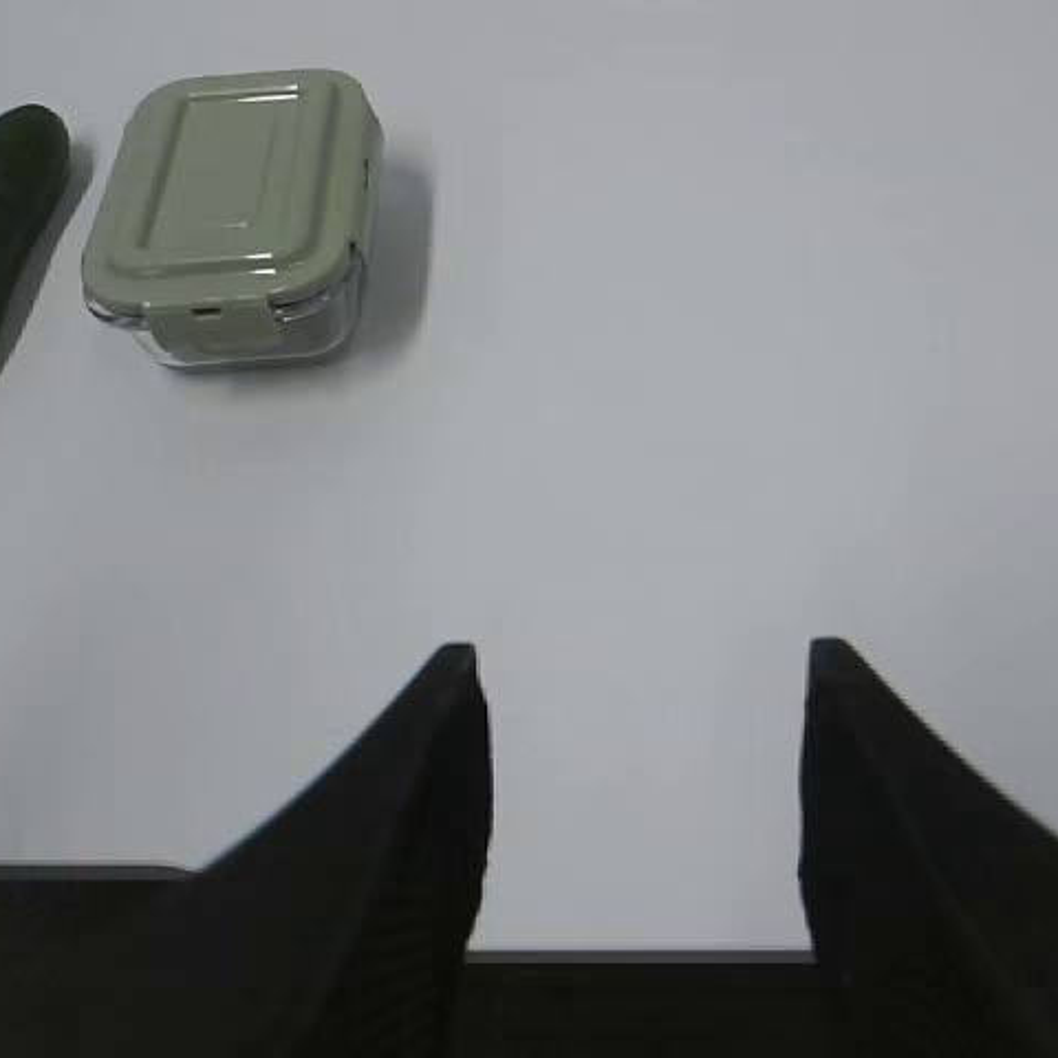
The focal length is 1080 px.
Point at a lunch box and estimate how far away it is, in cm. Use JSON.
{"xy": [232, 210], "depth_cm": 41.7}
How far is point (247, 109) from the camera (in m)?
0.452
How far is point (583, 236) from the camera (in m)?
0.488
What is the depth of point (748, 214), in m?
0.493
